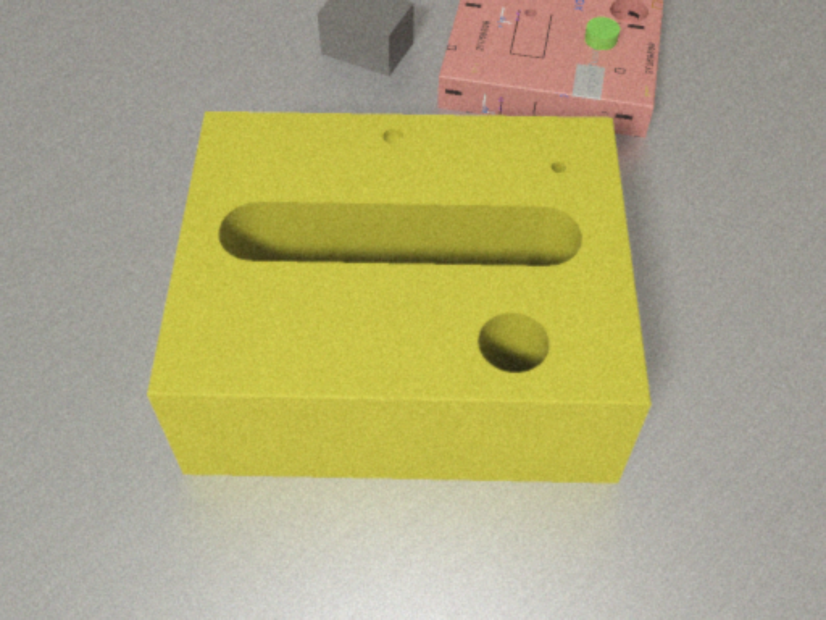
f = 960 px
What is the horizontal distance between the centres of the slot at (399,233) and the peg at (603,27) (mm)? 158
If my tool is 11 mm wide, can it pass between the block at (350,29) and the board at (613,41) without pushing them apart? Yep.
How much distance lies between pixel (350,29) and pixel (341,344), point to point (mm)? 183
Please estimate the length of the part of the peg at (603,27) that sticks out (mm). 6
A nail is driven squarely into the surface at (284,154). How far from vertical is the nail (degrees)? 0
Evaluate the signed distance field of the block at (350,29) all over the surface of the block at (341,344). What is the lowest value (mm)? 77
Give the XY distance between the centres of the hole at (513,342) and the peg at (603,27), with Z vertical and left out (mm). 181
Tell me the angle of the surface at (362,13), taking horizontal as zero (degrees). 0
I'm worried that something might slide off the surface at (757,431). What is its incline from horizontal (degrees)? 0
